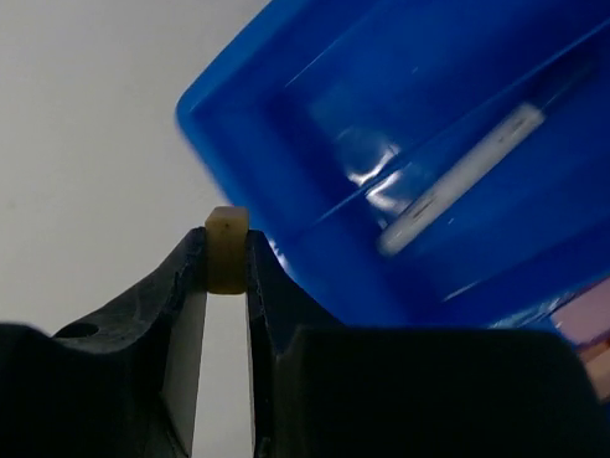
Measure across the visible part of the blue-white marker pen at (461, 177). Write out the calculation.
Real size ≈ 13.9 cm
Edge pixels: (381, 252), (584, 63)
Apparent size = √((584 − 381)² + (252 − 63)²) = 277 px
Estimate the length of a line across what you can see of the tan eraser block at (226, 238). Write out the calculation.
Real size ≈ 2.7 cm
Edge pixels: (226, 206), (226, 294)
Apparent size = 294 − 206 = 88 px
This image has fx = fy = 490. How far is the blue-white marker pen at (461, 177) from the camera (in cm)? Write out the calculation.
Depth = focal length × real size / apparent size = 490 × 13.9 / 277 = 24.6 cm
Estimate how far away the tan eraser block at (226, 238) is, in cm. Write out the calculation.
Depth = focal length × real size / apparent size = 490 × 2.7 / 88 = 15.0 cm
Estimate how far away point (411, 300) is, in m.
0.290
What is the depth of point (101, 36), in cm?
37.1
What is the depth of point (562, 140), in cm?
24.1
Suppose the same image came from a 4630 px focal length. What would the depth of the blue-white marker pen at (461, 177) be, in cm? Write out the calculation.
Depth = focal length × real size / apparent size = 4630 × 13.9 / 277 = 232.3 cm
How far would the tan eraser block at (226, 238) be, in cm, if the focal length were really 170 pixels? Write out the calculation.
Depth = focal length × real size / apparent size = 170 × 2.7 / 88 = 5.2 cm
